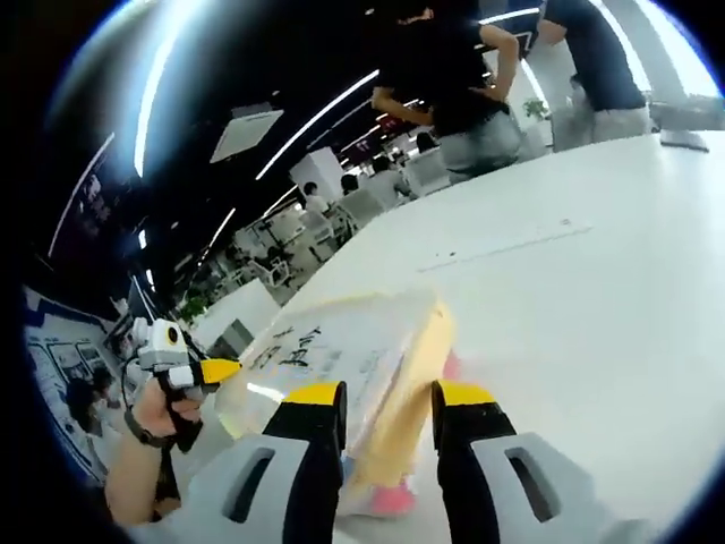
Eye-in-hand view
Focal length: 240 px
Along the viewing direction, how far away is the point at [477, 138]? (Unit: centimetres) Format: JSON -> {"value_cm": 80.8}
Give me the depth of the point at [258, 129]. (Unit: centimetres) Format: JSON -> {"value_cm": 267.9}
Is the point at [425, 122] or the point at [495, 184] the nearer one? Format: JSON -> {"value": "point at [495, 184]"}
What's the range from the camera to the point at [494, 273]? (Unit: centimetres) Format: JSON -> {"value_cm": 30.1}
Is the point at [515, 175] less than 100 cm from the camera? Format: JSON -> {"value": true}
